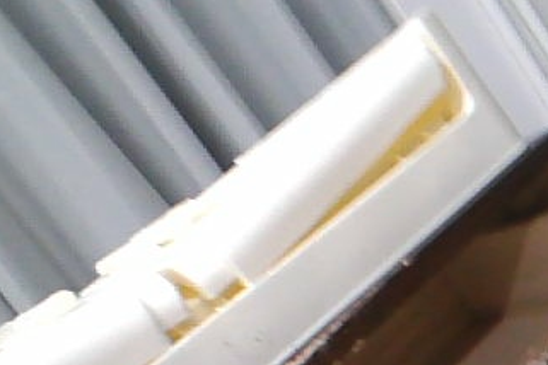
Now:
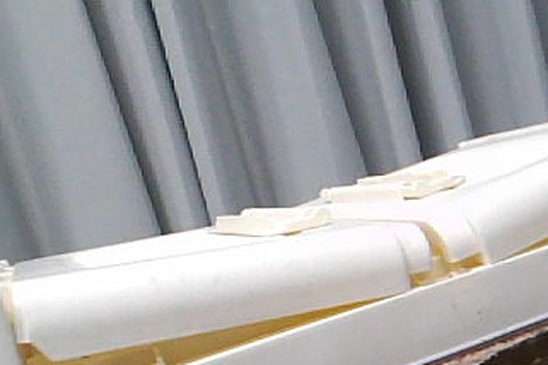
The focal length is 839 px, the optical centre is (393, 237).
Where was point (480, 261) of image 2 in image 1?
[242, 285]
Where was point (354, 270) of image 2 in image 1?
[99, 351]
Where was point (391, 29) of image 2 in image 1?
[147, 64]
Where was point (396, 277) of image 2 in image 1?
[151, 339]
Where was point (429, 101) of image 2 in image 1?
[214, 121]
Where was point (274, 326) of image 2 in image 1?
out of view
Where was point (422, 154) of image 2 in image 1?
hidden
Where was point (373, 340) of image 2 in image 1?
out of view
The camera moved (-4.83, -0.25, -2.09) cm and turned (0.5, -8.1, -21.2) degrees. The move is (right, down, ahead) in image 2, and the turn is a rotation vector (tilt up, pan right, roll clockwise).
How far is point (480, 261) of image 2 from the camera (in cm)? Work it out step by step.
In image 1: (242, 285)
Lens distortion: small
Corrected for the turn = (242, 285) rotated by (-0.5, 8.1, 21.2) degrees = (351, 256)
Parallax in x = 351 - 480 = -129 px
Pixels from centre = 351 - 393 = -42 px
Depth = (focal length × move right - pixels from centre × move ahead) / parallax = (839 × (-4.83) - (-42) × (-2.09)) / (-129) = (-4052.37 - 87.78) / (-129) = -4140.15 / (-129) = 32.1 cm
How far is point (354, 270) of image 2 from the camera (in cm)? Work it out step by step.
In image 1: (99, 351)
Lens distortion: small
Corrected for the turn = (99, 351) rotated by (-0.5, 8.1, 21.2) degrees = (203, 265)
Parallax in x = 203 - 354 = -151 px
Pixels from centre = 203 - 393 = -190 px
Depth = (focal length × move right - pixels from centre × move ahead) / parallax = (839 × (-4.83) - (-190) × (-2.09)) / (-151) = (-4052.37 - 397.1) / (-151) = -4449.47 / (-151) = 29.5 cm
